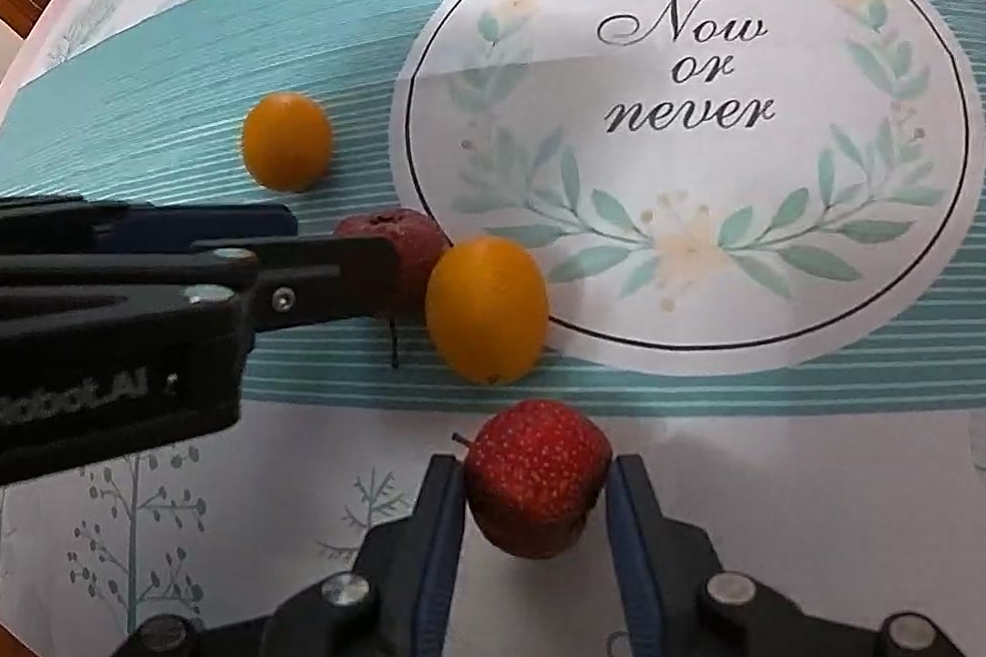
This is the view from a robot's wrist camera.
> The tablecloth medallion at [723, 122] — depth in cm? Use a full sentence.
The z-distance from the camera to the tablecloth medallion at [723, 122] is 17.5 centimetres.
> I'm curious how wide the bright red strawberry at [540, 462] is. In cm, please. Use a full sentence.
Edge to edge, the bright red strawberry at [540, 462] spans 2.7 centimetres.
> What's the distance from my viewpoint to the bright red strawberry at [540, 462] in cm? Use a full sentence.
The image puts the bright red strawberry at [540, 462] at a depth of 11.6 centimetres.
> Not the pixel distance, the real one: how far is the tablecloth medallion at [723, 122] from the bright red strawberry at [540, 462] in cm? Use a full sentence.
The actual distance between the tablecloth medallion at [723, 122] and the bright red strawberry at [540, 462] is close to 12.0 centimetres.
